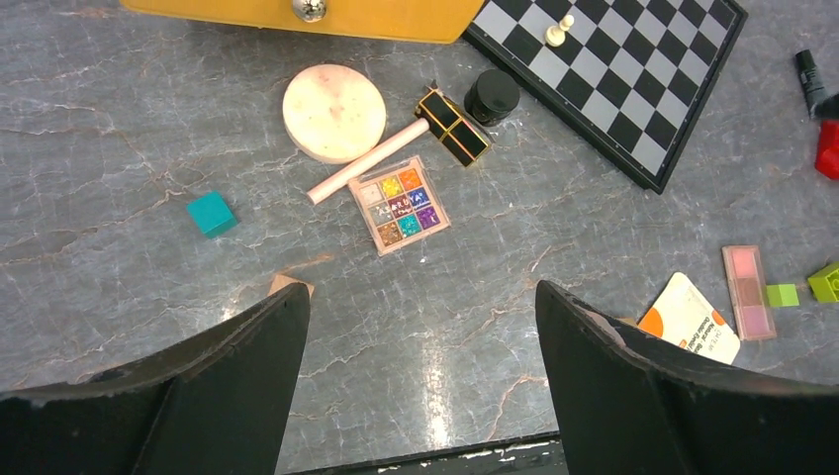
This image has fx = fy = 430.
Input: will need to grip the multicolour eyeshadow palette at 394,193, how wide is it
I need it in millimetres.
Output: 68
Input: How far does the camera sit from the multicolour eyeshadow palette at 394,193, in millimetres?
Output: 381
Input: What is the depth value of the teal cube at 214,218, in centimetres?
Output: 31.6
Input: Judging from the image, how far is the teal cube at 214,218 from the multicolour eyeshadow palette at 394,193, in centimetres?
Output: 14.7
